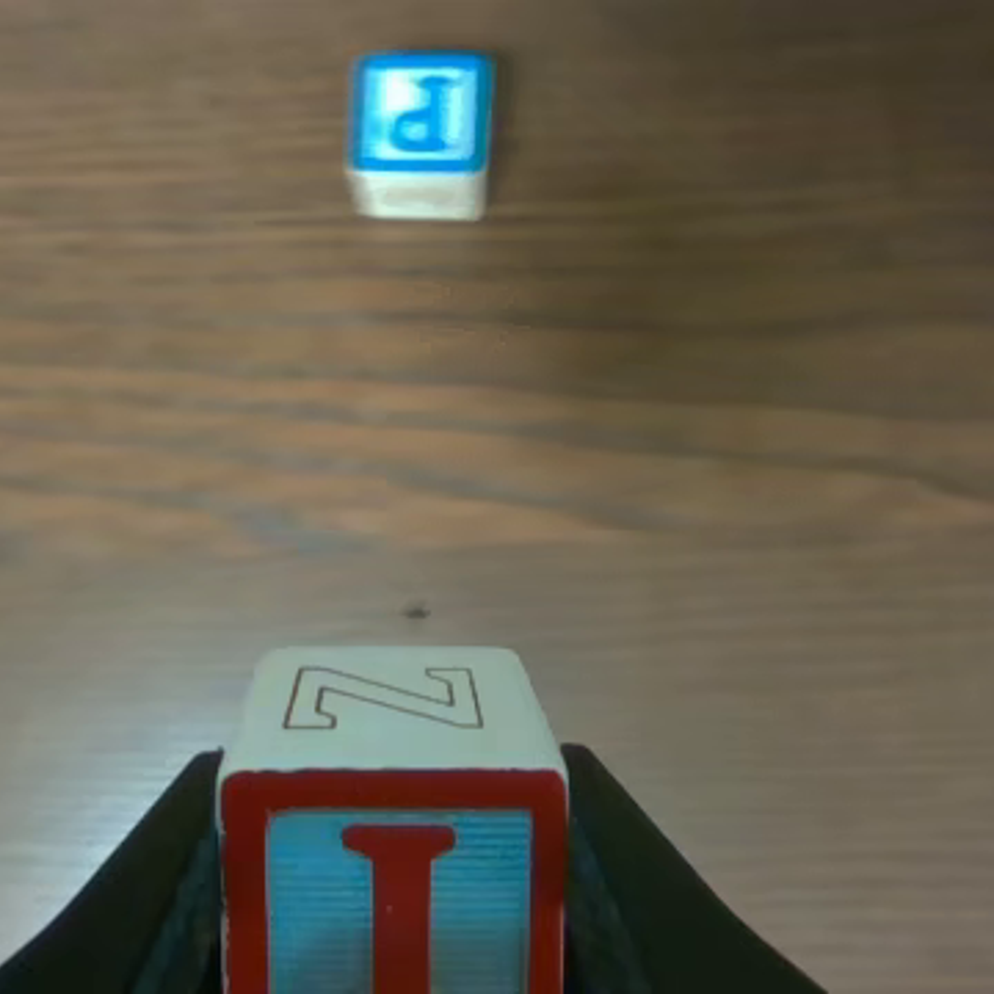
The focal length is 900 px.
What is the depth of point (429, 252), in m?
0.24
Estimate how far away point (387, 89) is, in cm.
21.2
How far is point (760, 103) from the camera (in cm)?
23.4
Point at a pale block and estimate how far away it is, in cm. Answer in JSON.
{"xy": [421, 100], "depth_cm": 21.1}
